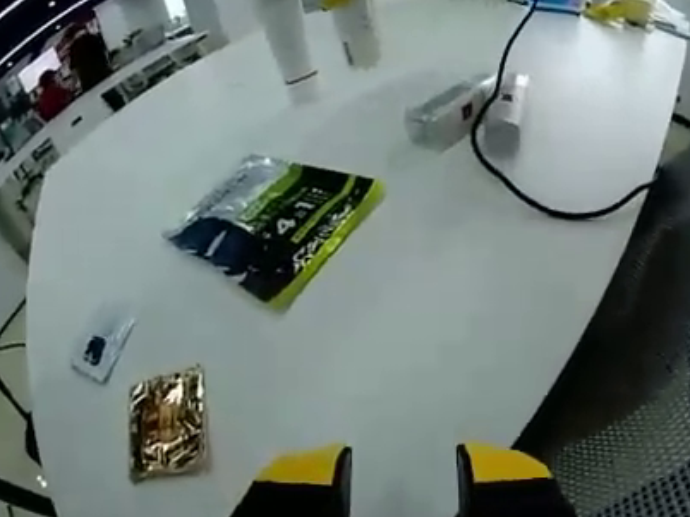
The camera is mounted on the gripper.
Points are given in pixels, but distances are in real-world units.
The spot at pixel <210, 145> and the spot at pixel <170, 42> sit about 116.8 inches from each other.
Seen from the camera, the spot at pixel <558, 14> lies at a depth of 25.0 inches.
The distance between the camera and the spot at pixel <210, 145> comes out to 15.9 inches.
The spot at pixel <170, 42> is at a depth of 95.3 inches.
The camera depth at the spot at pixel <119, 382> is 8.0 inches.
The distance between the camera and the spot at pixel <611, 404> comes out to 4.9 inches.
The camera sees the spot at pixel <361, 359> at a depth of 6.9 inches.
